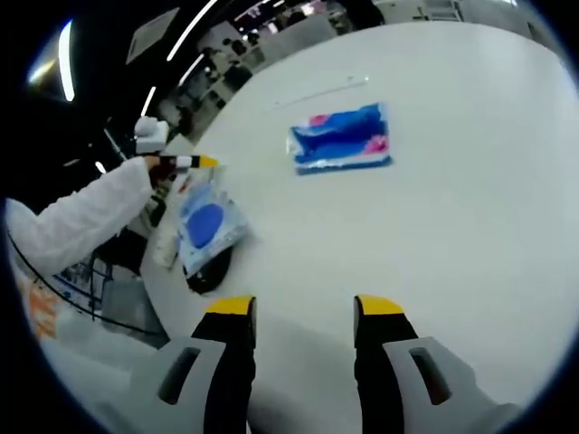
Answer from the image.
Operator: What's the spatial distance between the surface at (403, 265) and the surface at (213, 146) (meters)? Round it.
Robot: 0.60
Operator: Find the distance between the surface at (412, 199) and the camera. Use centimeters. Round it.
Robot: 16
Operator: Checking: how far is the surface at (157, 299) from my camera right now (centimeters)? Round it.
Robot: 33
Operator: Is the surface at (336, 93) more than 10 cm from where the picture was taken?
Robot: Yes.
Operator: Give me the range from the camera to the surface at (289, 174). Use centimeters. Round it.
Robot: 27
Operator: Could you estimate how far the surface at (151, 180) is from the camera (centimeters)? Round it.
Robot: 29
